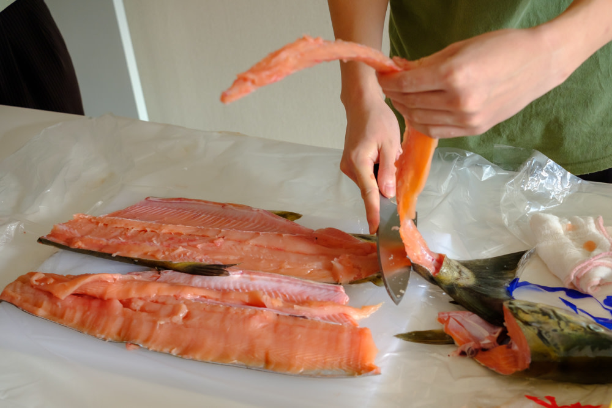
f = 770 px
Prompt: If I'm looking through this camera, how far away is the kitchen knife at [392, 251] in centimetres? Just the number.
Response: 91.2

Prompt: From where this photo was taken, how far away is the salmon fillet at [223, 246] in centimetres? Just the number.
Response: 97.9

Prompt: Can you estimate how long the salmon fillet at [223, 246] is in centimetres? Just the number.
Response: 42.2

